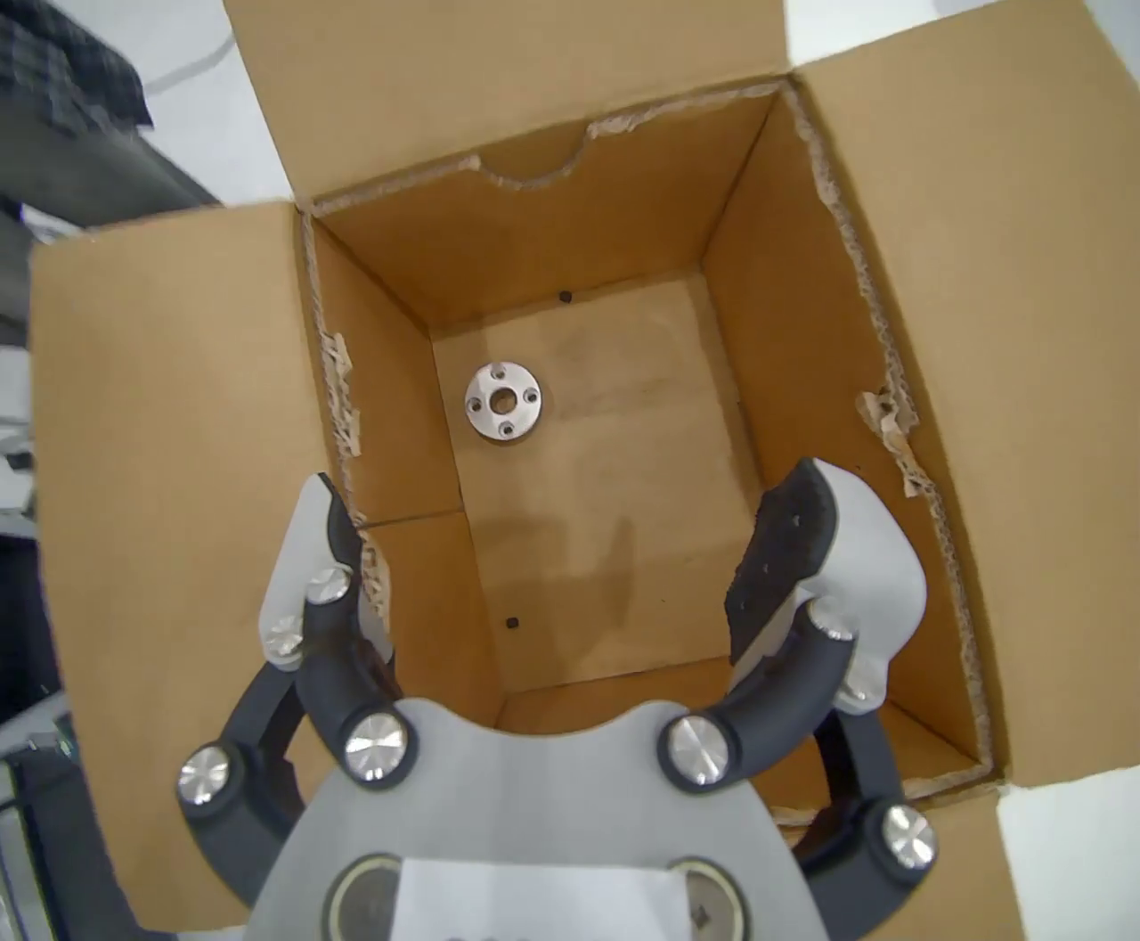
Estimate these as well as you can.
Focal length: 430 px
Operator: Scanning sideways across the image, starting from which edge, right or left, would the cardboard box at [876, 259] turn up later?
Robot: left
Operator: If the cardboard box at [876, 259] swapped spots with whatever lies at the centre of the frame, would the cardboard box at [876, 259] head right or left?
Robot: left
